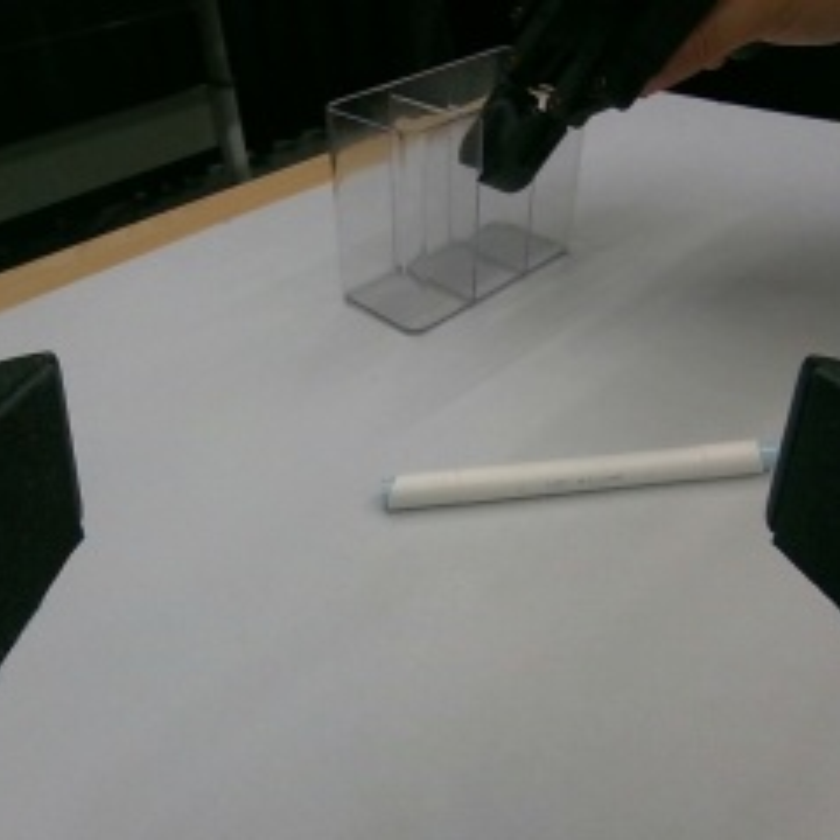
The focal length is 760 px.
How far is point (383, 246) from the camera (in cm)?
37.9
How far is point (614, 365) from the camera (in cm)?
34.4
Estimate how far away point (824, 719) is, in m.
0.20
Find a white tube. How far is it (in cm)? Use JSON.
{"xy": [572, 474], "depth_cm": 27.9}
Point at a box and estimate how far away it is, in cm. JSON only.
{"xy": [449, 211], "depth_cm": 37.1}
